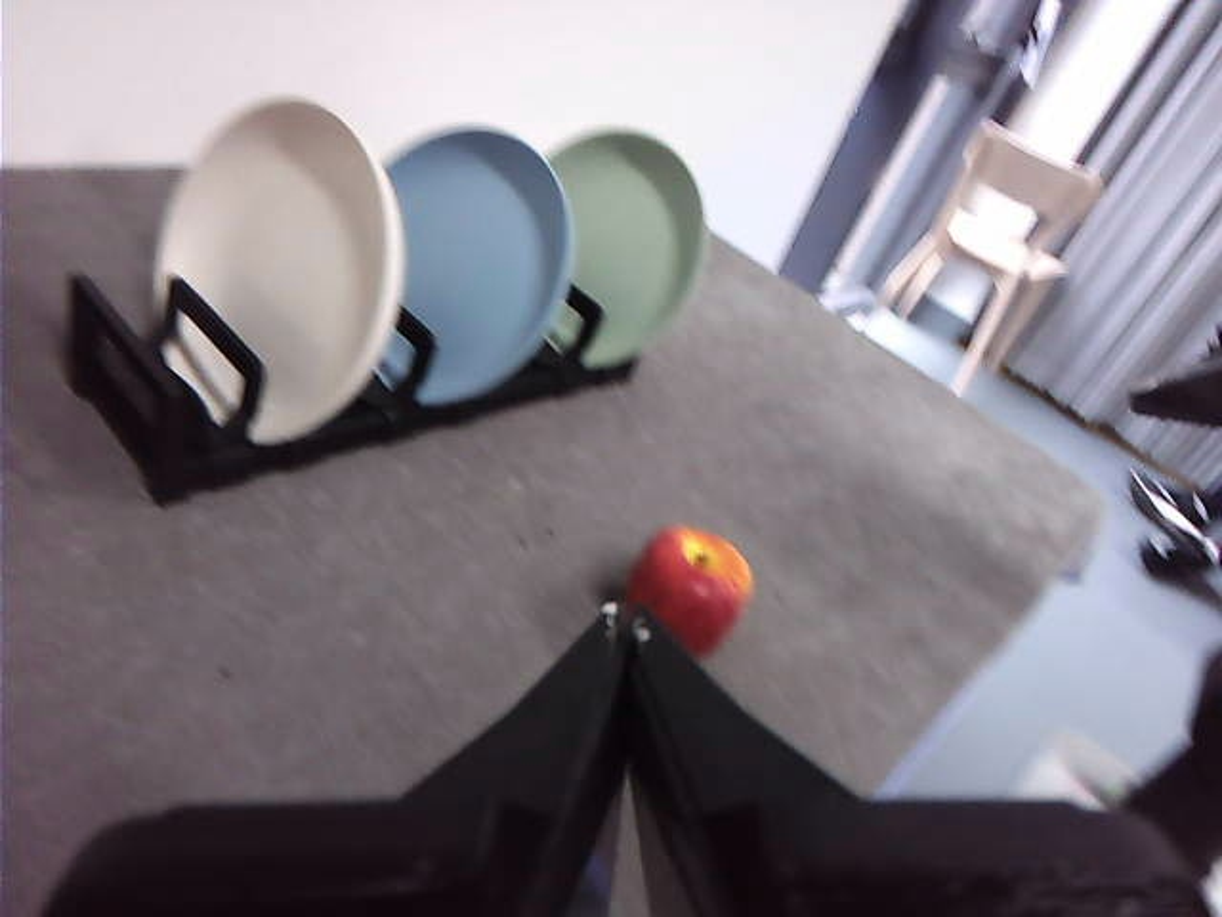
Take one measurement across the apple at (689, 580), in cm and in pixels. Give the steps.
Real size ~ 6.8 cm
Opposite edges: (645, 545), (738, 619)
Size in the image = sqrt((738 - 645)**2 + (619 - 545)**2) = 119 px
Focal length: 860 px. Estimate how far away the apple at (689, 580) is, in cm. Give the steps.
Distance = focal length * real size / size in the image = 860 * 6.8 / 119 = 49.1 cm
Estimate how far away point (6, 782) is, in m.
0.348
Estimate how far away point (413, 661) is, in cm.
45.2
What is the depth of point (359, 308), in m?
0.499
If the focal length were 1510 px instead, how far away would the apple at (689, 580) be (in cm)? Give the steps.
Distance = focal length * real size / size in the image = 1510 * 6.8 / 119 = 86.3 cm
